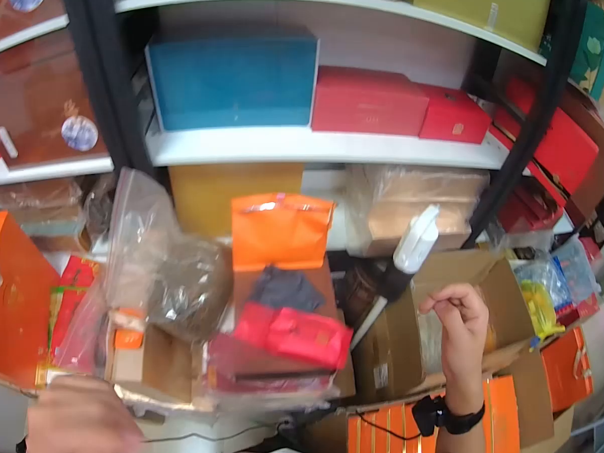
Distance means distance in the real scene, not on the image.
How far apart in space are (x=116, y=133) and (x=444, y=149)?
2.516 feet

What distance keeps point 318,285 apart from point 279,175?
0.939ft

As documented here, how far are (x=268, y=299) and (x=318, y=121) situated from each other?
39.8cm

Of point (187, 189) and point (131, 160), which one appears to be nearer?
point (131, 160)

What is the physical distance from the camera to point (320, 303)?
0.62 m

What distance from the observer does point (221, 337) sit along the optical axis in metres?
0.64

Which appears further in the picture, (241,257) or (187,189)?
(187,189)

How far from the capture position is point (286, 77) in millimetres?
622

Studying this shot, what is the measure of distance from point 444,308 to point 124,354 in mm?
578

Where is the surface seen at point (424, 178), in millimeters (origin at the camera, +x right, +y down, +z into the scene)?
(328, -121, 763)

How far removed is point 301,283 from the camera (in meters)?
0.63

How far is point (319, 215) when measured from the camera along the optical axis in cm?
60.3

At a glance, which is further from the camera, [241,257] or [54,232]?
[54,232]

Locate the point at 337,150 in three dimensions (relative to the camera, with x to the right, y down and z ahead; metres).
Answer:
(0.086, -0.171, 0.692)

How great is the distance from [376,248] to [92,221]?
0.81m

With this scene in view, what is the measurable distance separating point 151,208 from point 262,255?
0.26 metres

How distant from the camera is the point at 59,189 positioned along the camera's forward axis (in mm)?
628

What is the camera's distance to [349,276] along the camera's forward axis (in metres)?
1.34

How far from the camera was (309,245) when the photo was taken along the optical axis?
0.63 meters

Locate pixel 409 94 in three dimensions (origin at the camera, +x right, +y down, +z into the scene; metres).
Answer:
(0.274, -0.307, 0.668)

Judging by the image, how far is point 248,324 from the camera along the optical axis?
529mm
